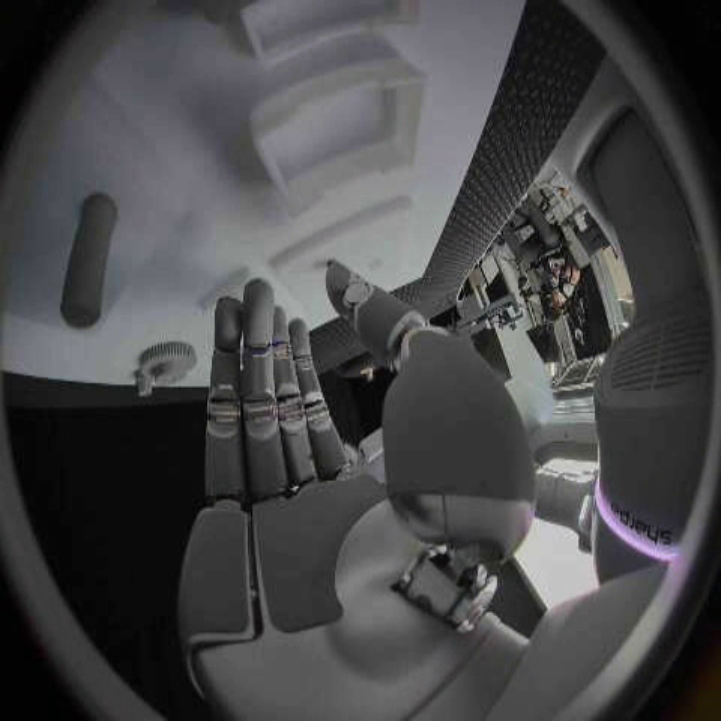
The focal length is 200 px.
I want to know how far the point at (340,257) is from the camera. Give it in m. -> 0.161 meters
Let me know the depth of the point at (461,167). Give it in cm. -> 11.2 centimeters
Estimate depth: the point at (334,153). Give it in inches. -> 3.3 inches
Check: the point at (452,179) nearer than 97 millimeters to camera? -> no
